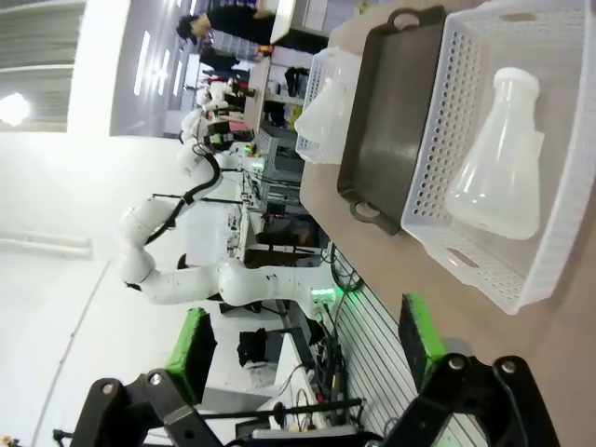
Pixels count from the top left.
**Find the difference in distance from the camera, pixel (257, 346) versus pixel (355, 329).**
By about 203.6 centimeters.

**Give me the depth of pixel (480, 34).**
Maybe 33.7 centimeters.

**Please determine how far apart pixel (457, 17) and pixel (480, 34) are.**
Around 4.3 centimeters.

